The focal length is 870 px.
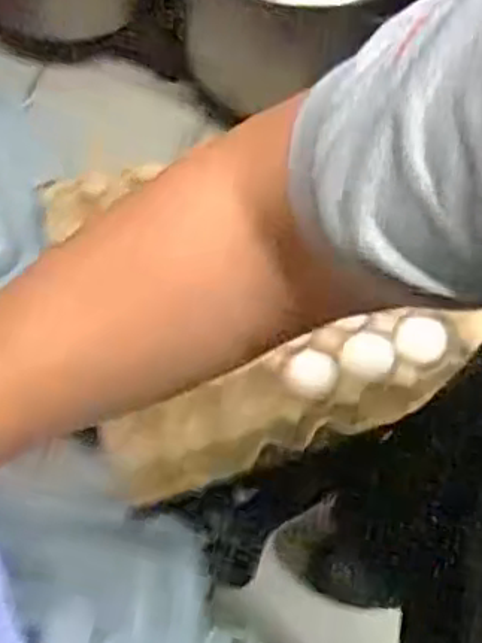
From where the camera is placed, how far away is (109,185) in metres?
0.777

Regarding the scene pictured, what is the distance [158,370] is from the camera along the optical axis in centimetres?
35.1

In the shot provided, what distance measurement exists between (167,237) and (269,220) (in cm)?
3.9

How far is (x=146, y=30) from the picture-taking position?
133.9 centimetres

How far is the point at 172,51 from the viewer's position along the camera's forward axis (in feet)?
4.517

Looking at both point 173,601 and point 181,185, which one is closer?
point 181,185

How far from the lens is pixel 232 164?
1.055ft

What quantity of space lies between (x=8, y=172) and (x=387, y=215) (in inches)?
28.98

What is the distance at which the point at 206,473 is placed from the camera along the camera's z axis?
70.0 cm

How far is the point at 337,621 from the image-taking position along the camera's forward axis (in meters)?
1.251

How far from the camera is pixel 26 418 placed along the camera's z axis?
0.353 m

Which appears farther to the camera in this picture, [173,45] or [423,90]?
[173,45]

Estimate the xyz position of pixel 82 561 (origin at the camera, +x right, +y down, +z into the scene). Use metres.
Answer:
(-0.128, 0.193, 0.717)

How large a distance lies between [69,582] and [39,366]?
1.328ft

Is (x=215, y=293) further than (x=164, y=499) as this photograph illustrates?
No

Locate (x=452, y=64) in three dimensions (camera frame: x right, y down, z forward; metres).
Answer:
(0.059, -0.071, 0.237)

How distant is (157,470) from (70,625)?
13.5 centimetres

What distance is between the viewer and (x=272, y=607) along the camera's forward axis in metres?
1.238

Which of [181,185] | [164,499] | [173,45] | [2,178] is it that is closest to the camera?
[181,185]

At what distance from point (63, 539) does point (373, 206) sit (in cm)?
53.2

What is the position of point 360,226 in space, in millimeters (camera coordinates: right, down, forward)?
(37, -29, 266)

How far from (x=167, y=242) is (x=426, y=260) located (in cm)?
10.8

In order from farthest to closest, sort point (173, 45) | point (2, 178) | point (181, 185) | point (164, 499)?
point (173, 45) → point (2, 178) → point (164, 499) → point (181, 185)
